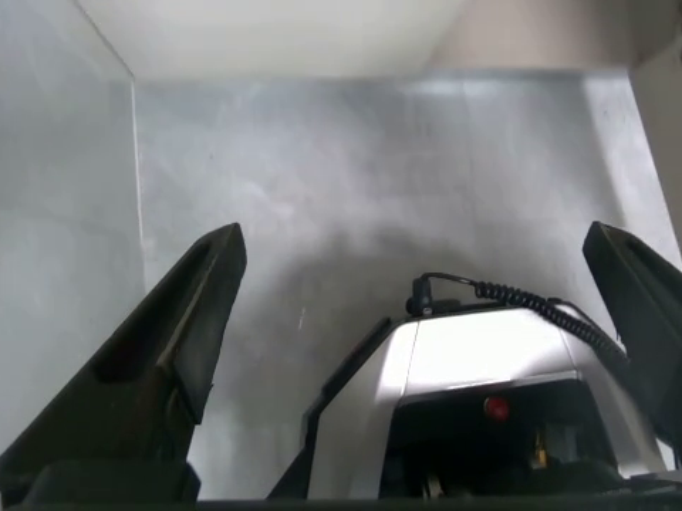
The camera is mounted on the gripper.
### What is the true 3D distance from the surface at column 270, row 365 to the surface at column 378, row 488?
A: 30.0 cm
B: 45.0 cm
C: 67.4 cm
A

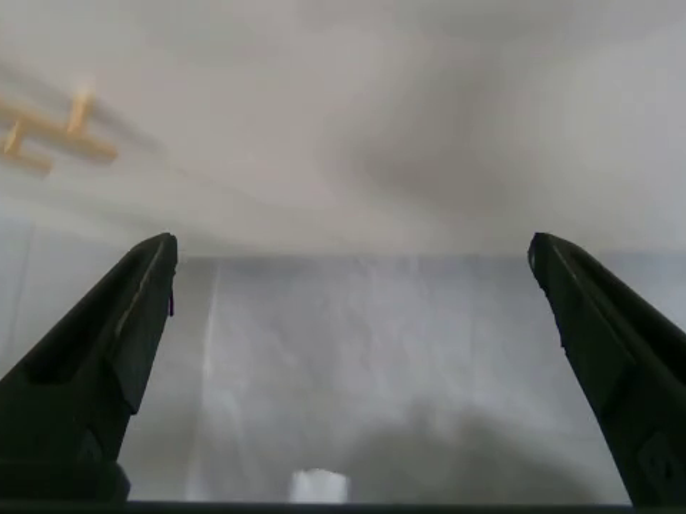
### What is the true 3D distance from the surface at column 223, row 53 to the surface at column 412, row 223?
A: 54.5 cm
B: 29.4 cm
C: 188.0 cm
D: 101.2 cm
B

